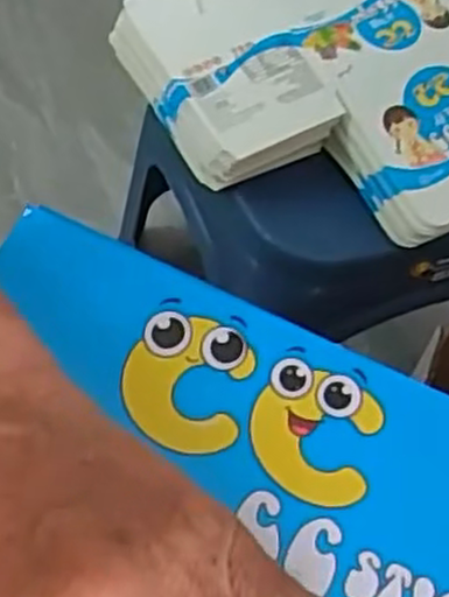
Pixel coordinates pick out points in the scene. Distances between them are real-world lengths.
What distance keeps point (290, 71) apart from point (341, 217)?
11.6 cm

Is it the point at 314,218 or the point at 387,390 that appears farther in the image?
the point at 314,218

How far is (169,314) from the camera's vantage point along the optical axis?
33.9 centimetres

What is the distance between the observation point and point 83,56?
120.0 centimetres

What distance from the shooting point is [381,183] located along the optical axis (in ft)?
2.09

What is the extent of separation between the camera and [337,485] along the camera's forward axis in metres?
0.32

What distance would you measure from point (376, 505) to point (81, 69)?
1.00 metres

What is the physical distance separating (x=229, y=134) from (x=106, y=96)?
2.063 feet

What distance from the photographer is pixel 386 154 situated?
0.64 metres

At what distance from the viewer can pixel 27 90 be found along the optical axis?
1.21 meters

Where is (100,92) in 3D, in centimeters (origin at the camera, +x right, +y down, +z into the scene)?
(-17.1, -28.5, 118.3)

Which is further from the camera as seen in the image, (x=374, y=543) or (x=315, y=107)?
(x=315, y=107)

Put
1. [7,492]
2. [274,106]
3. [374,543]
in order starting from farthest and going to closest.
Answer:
[274,106] → [374,543] → [7,492]

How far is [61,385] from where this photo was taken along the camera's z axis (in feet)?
0.83

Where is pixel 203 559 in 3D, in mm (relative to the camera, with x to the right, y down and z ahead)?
(-5, 63, 211)

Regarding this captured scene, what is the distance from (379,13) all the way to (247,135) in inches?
6.39

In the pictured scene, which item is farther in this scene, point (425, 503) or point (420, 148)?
point (420, 148)

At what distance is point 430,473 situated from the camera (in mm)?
321

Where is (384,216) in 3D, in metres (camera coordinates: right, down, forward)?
(0.117, -0.061, 0.649)

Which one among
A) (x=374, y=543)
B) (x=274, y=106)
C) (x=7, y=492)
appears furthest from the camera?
(x=274, y=106)

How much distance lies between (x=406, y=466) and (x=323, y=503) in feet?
0.11

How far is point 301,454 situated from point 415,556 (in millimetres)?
52

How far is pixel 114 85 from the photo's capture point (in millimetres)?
1175
